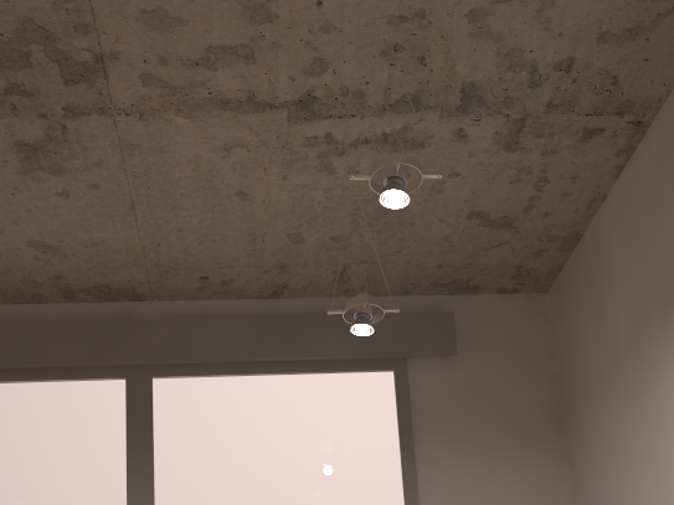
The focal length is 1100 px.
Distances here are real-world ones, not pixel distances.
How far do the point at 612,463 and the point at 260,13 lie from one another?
6.19 ft

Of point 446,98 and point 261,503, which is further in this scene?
point 261,503

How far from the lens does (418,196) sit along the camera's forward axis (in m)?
3.67

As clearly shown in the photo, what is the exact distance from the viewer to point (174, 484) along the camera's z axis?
397 cm

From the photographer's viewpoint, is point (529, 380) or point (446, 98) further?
point (529, 380)

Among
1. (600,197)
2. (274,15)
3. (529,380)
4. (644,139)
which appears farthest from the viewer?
(529,380)

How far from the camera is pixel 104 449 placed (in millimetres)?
4010

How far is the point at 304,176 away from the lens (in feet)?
11.6

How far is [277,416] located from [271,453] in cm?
15

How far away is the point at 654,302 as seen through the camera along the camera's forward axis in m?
3.30

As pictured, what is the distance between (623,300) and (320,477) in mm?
1289

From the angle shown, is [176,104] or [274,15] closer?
[274,15]

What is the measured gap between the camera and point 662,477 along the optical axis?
10.5ft

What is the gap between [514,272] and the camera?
425 centimetres

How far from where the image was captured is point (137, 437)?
403 centimetres

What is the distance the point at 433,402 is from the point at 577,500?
0.66m

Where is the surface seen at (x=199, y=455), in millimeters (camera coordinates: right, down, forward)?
(-513, 750, 4024)

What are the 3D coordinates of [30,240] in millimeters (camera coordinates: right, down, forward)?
(-1030, -35, 3795)

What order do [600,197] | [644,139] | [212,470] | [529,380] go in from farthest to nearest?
[529,380], [212,470], [600,197], [644,139]

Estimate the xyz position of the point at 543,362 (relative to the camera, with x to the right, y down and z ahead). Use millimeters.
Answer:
(815, 432, 4304)

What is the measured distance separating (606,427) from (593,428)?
0.13 meters

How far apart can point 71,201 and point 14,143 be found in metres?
0.36

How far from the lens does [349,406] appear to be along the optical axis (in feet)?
13.6
